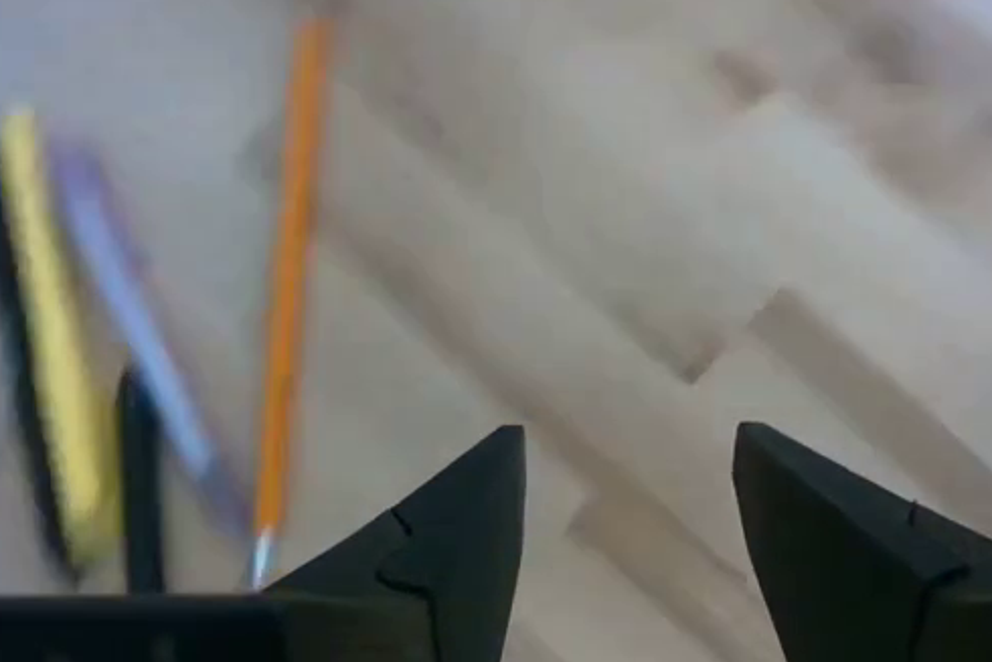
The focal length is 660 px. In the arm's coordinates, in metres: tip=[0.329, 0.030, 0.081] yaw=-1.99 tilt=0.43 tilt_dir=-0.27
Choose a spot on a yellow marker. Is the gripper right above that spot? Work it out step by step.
Yellow marker: pixel (79, 430)
Going straight down, the gripper lands at: (638, 431)
Error right in the picture ≈ -0.173 m
Error up in the picture ≈ 0.000 m
Picture right, in the arm's axes = (cos(yaw), sin(yaw)) = (cos(-1.99), sin(-1.99)) = (-0.407, -0.913)
Picture up, in the arm's axes = (-sin(yaw), cos(yaw)) = (0.913, -0.407)
Move = error right * picture right + error up * picture up = -0.173 * (-0.407, -0.913) + 0.000 * (0.913, -0.407) = (0.070, 0.158) m
Goal = tip + move = (0.329, 0.030) + (0.070, 0.158) = (0.399, 0.188) m
Length of the move = sqrt(0.070^2 + 0.158^2) = 0.173 m
Lined up (within 0.02 m)? 0.173 >= 0.02, so no
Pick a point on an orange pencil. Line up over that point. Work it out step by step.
Orange pencil: pixel (304, 134)
Going straight down, the gripper lands at: (638, 431)
Error right in the picture ≈ -0.108 m
Error up in the picture ≈ 0.095 m
Picture right, in the arm's axes = (cos(yaw), sin(yaw)) = (cos(-1.99), sin(-1.99)) = (-0.407, -0.913)
Picture up, in the arm's axes = (-sin(yaw), cos(yaw)) = (0.913, -0.407)
Move = error right * picture right + error up * picture up = -0.108 * (-0.407, -0.913) + 0.095 * (0.913, -0.407) = (0.131, 0.060) m
Goal = tip + move = (0.329, 0.030) + (0.131, 0.060) = (0.460, 0.090) m
Length of the move = sqrt(0.131^2 + 0.060^2) = 0.144 m
Lined up before moving (within 0.02 m)? 0.144 >= 0.02, so no
